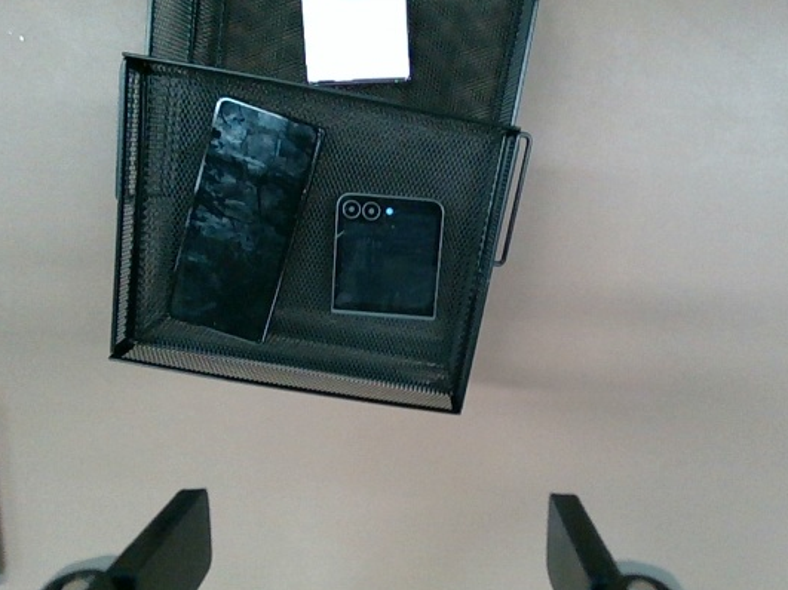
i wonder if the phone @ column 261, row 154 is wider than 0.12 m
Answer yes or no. no
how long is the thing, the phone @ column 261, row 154 0.157 m
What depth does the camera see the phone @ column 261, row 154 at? 0.385 m
